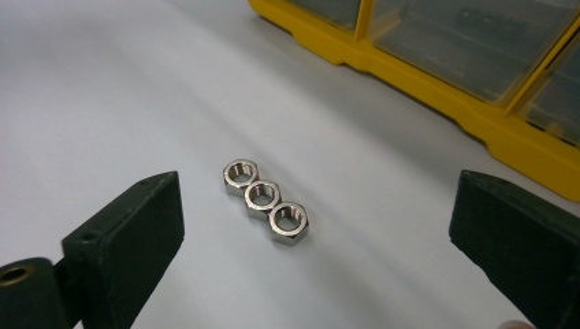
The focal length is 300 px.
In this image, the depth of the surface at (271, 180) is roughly 188 millimeters.
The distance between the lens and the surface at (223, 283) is 150 millimeters.
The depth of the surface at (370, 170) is 192 millimeters.
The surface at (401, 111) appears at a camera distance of 226 millimeters.
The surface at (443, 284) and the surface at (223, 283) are 111 millimeters apart.
